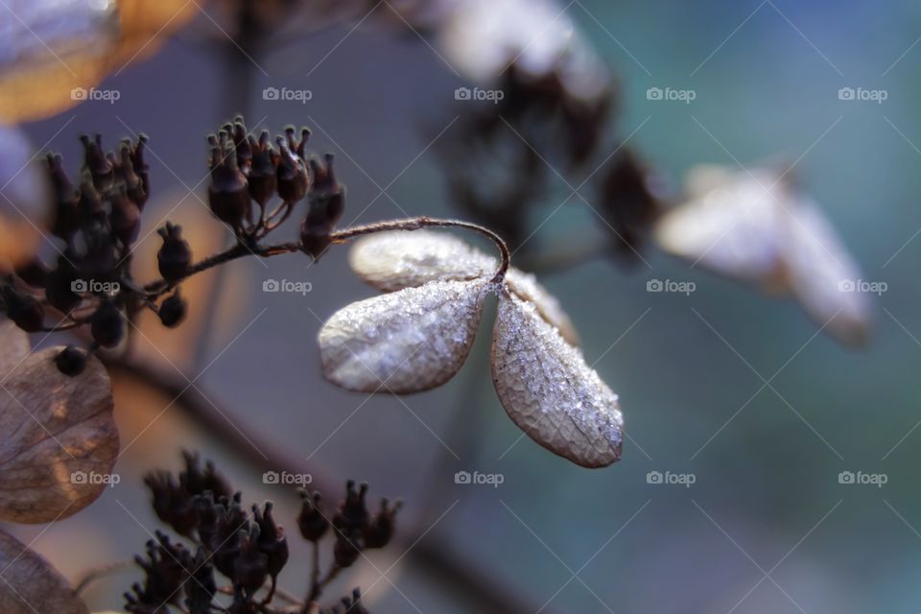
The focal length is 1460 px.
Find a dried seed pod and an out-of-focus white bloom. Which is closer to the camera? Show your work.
Dried seed pod: pixel (173, 253), depth ≈ 11.1 cm
Out-of-focus white bloom: pixel (768, 243), depth ≈ 15.2 cm
Compare the depths: 11.1 < 15.2
Closer: dried seed pod
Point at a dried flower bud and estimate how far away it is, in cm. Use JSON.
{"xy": [227, 184], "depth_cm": 11.1}
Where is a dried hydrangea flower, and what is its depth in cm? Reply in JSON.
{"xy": [446, 337], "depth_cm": 10.6}
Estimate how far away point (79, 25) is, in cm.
11.9
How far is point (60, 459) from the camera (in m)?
0.11
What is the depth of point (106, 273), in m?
0.11
